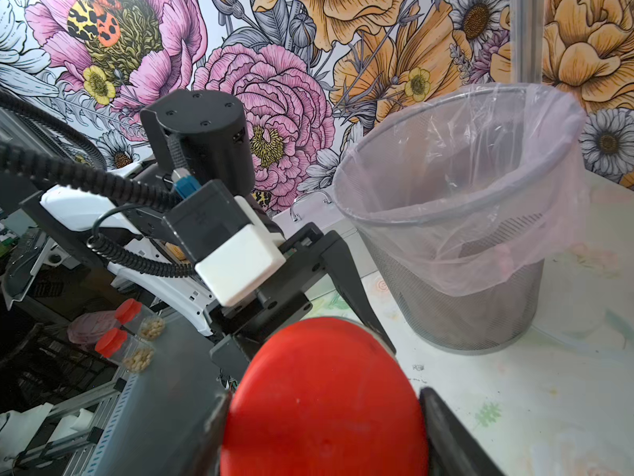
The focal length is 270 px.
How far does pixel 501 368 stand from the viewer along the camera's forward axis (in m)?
0.37

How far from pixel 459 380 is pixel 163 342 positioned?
782 mm

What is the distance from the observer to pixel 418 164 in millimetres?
431

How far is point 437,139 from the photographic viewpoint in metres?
0.41

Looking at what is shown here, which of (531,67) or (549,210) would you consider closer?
(549,210)

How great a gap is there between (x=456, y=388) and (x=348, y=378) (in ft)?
1.30

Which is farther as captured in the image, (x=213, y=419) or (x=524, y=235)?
(x=524, y=235)

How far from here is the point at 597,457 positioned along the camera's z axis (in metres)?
0.27

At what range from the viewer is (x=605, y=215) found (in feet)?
1.49

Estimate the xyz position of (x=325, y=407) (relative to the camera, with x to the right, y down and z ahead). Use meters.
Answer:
(0.002, 0.045, 0.074)

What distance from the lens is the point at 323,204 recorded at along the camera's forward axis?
0.60 m

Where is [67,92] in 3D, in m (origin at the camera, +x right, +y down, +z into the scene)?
(-0.511, -0.277, 0.574)

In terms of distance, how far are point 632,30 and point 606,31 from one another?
0.04 m

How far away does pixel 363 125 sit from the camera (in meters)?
0.64

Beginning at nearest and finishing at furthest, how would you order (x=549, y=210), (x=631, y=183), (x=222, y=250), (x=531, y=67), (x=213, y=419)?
(x=213, y=419) < (x=222, y=250) < (x=549, y=210) < (x=631, y=183) < (x=531, y=67)

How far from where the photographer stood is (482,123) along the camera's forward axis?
1.220 ft

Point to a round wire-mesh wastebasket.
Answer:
(466,321)

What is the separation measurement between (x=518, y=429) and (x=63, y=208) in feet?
2.10
